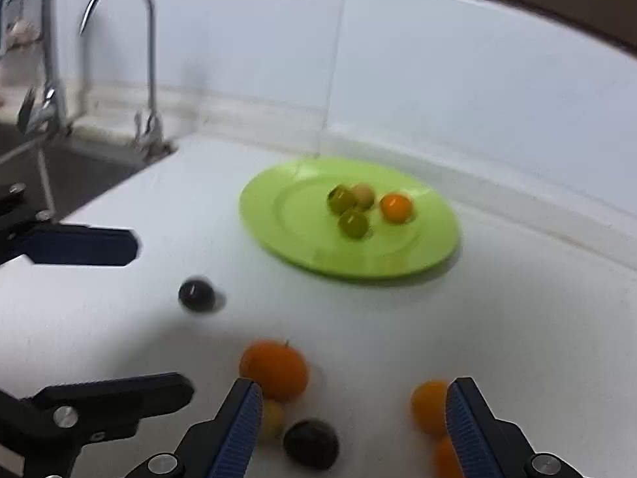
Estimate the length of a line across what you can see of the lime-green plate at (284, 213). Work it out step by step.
Physical span: about 21.5 cm
Opposite edges: (240, 200), (458, 237)
Span in the image = sqrt((458 - 240)^2 + (237 - 200)^2) = 221 px
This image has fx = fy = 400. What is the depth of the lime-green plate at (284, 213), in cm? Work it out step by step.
Depth = focal length * physical span / span in the image = 400 * 21.5 / 221 = 38.9 cm
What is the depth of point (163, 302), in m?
0.28
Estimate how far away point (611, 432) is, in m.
0.24
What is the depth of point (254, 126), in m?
0.52
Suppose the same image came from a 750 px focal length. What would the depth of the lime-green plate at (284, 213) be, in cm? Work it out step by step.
Depth = focal length * physical span / span in the image = 750 * 21.5 / 221 = 73.0 cm
